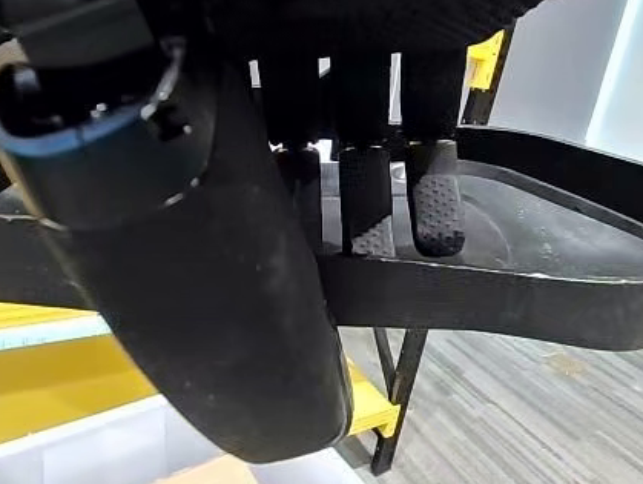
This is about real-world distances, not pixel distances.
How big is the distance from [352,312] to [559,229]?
113 mm

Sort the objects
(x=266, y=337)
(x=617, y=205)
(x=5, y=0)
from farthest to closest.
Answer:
1. (x=617, y=205)
2. (x=266, y=337)
3. (x=5, y=0)

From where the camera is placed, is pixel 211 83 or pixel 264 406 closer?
pixel 211 83

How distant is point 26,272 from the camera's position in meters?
0.124

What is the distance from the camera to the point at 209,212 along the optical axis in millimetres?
60

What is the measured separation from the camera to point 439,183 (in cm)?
12.7

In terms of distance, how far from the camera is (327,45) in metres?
0.066

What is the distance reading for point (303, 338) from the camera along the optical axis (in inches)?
2.91

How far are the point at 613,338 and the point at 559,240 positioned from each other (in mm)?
69

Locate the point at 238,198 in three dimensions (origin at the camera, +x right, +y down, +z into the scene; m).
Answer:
(-0.011, -0.006, 0.062)

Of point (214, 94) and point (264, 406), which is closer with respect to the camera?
point (214, 94)

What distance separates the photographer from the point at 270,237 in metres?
0.067

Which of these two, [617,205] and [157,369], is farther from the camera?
[617,205]

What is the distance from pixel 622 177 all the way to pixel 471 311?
0.445 feet

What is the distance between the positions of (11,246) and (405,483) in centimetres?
114.2

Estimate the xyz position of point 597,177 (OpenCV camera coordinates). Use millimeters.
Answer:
(121, -29, 205)

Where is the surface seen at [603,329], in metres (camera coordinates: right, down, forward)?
(0.065, 0.020, 0.109)

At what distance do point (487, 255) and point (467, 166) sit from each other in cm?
7.9

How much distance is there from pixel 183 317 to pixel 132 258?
11mm

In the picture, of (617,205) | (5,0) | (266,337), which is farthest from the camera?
(617,205)

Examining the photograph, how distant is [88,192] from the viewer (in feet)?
0.178

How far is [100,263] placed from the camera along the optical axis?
61 millimetres

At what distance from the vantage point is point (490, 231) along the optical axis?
6.93 inches
